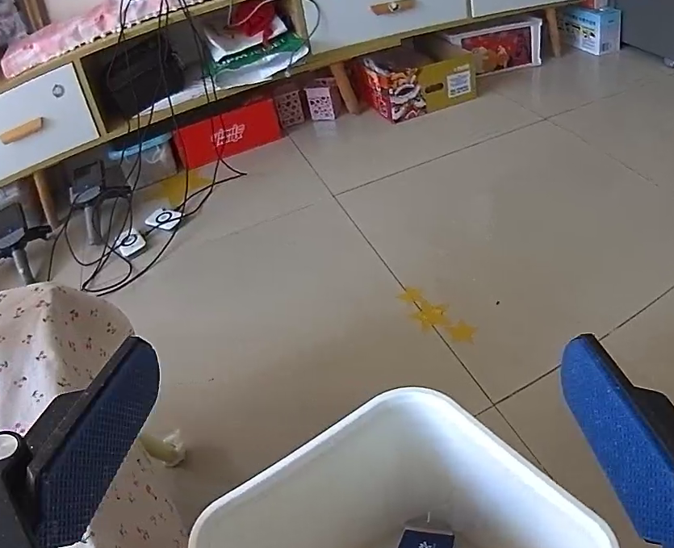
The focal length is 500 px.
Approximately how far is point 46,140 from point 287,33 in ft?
2.132

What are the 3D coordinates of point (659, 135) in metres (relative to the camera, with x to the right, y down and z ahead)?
(0.786, -0.315, 0.995)

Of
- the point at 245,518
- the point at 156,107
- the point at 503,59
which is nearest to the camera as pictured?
the point at 245,518

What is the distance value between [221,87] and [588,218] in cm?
85.7

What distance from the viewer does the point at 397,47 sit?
50.15 inches

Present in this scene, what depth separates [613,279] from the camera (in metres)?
0.727

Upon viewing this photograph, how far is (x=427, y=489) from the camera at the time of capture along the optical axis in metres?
0.446

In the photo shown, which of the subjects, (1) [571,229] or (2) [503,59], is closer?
(1) [571,229]

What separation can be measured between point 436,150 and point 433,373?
24.00 inches

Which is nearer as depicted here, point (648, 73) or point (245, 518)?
point (245, 518)

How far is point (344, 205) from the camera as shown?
101.5 centimetres

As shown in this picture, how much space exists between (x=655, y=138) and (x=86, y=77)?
1363 mm

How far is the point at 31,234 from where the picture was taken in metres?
1.050

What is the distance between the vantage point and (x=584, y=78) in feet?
4.206

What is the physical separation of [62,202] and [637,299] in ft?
4.255

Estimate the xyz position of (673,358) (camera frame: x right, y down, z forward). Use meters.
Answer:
(0.476, 0.139, 0.592)

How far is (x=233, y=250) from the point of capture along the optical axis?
974mm

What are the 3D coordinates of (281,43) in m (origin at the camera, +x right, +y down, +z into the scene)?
(-0.139, -0.547, 1.098)

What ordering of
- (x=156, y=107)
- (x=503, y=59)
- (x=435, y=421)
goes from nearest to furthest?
(x=435, y=421) < (x=156, y=107) < (x=503, y=59)

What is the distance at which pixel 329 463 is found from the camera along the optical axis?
355 mm

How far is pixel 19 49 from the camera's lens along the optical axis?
3.077 feet

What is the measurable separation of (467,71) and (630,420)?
132.5 cm
